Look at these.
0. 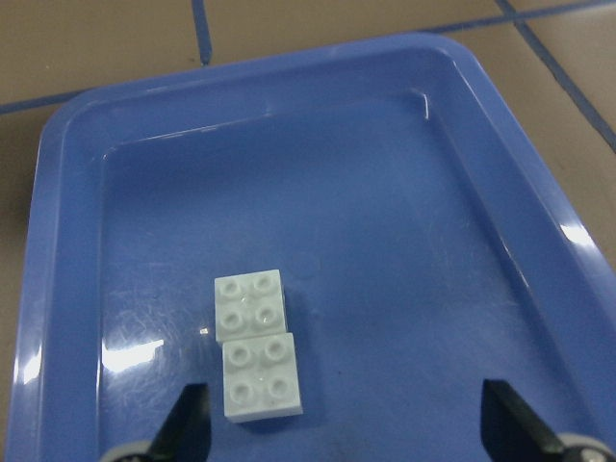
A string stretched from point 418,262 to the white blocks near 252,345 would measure 9.9 centimeters.
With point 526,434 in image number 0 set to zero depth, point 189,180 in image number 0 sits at 16.2 centimeters.
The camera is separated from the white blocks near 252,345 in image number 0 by 20.0 centimeters.
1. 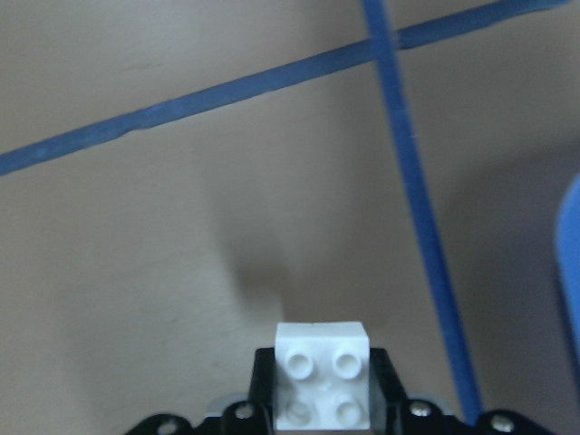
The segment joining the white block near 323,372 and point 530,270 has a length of 12.1 centimeters.
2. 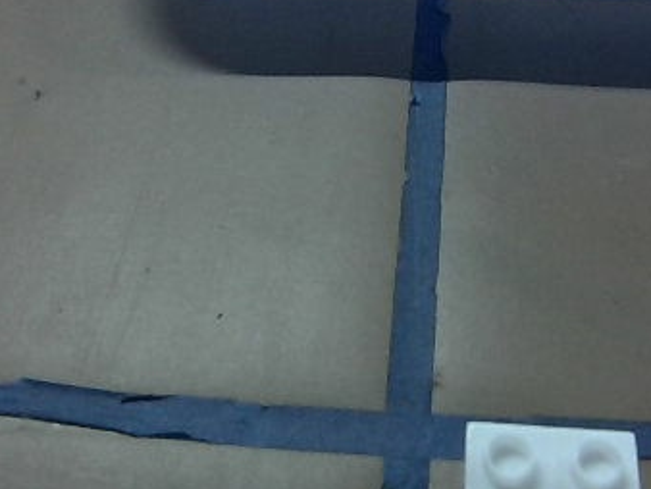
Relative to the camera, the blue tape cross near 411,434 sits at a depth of 19.3 centimeters.
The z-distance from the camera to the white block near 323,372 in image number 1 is 14.5 centimeters.
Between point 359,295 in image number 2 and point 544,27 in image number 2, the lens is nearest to point 359,295 in image number 2.
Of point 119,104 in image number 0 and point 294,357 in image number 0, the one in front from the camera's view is point 294,357 in image number 0.
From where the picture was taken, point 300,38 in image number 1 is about 20.9 centimeters away.
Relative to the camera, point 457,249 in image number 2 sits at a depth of 21.8 centimeters.
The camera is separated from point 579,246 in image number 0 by 20.7 centimeters.
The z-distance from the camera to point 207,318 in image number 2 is 21.4 centimeters.
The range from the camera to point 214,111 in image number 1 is 21.2 centimeters.
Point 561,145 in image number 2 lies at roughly 23.3 centimeters from the camera.
